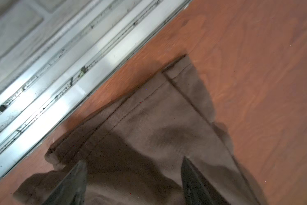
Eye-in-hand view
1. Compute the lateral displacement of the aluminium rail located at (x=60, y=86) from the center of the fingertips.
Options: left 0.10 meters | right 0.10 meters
left 0.10 meters
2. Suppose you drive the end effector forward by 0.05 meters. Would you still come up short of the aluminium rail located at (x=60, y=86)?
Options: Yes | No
Yes
